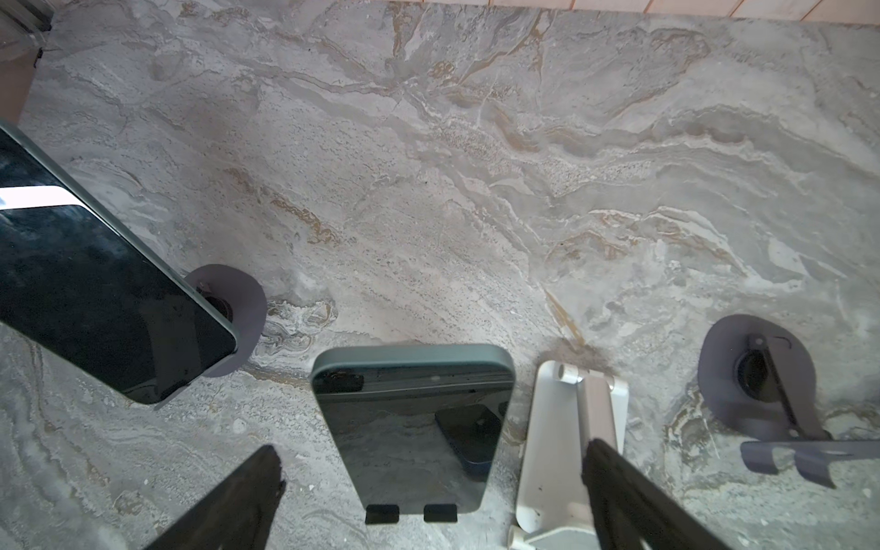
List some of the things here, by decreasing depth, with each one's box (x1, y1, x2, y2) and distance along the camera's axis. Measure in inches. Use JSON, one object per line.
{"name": "gray phone holder", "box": [184, 264, 268, 377], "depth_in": 10.0}
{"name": "gray phone holder", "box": [698, 315, 880, 488], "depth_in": 8.9}
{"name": "white plastic phone stand", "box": [508, 361, 629, 550], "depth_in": 8.8}
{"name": "smartphone", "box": [311, 345, 515, 522], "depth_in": 4.9}

